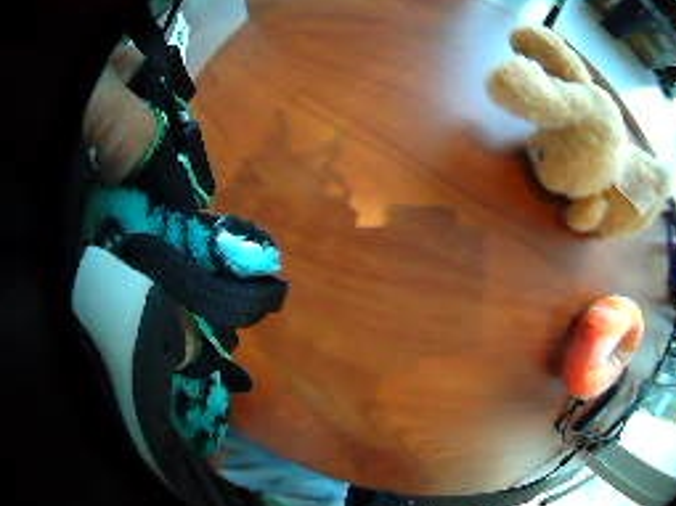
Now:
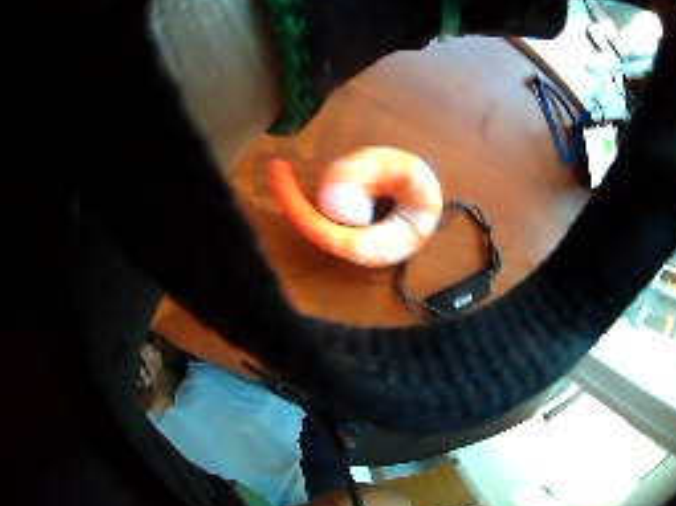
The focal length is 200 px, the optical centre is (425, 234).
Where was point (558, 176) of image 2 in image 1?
[665, 295]
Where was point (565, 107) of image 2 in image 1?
[675, 232]
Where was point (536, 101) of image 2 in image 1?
[665, 233]
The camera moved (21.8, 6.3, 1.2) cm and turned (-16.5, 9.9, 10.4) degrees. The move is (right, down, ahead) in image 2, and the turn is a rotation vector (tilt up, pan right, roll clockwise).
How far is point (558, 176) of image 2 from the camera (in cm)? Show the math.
Match in image 1: (665, 295)
Lens distortion: too large to triangulate
Depth ≈ 29.8 cm
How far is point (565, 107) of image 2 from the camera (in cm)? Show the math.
Match in image 1: (675, 232)
Lens distortion: too large to triangulate
Depth ≈ 27.5 cm
